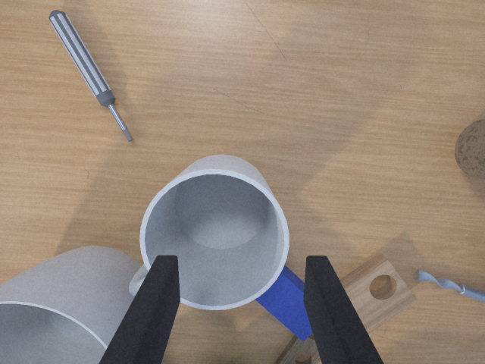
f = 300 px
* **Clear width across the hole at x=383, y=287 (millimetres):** 25
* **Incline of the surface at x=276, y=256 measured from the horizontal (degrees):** 90
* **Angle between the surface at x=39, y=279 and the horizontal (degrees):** 88
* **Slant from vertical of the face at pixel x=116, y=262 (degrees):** 9
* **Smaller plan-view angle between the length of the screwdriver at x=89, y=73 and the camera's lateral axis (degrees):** 62
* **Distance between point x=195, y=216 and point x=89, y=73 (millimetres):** 142
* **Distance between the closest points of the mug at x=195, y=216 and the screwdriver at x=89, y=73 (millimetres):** 48
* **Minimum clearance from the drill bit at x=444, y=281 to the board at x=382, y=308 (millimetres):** 12
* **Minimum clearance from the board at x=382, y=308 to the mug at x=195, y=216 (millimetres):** 86
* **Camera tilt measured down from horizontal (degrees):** 79
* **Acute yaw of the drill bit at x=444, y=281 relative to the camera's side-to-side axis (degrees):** 20
